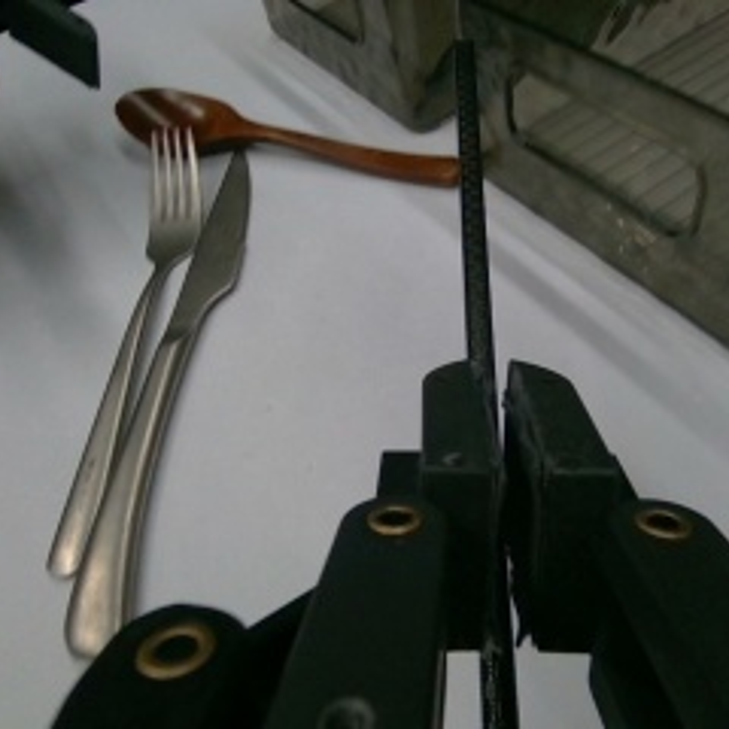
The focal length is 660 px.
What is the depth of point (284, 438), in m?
0.217
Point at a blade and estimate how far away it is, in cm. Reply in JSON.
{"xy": [223, 244], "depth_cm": 27.6}
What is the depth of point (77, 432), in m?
0.231
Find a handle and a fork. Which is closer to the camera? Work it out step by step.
Handle: at (104, 578), depth: about 19.4 cm
Fork: at (177, 183), depth: about 30.6 cm
Depths: 19.4 < 30.6
Answer: handle
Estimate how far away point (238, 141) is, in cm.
31.5
